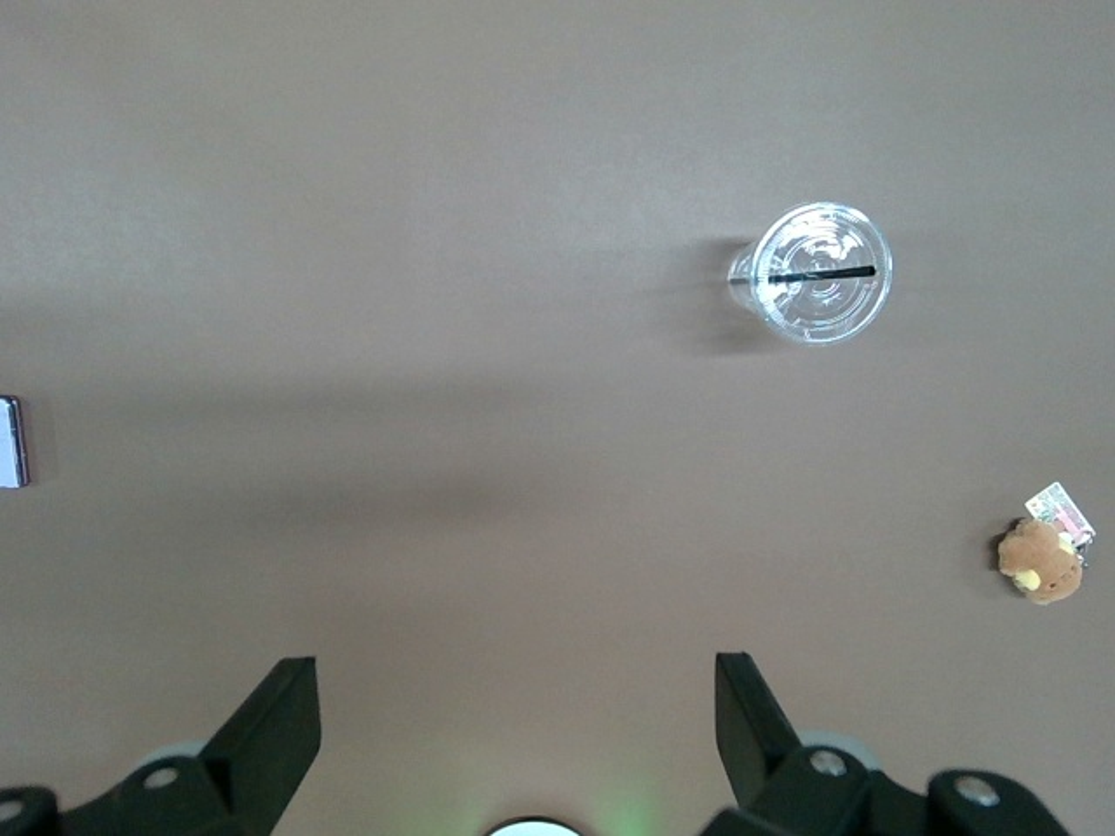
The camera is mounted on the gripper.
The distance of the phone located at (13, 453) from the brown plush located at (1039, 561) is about 37.8 inches.
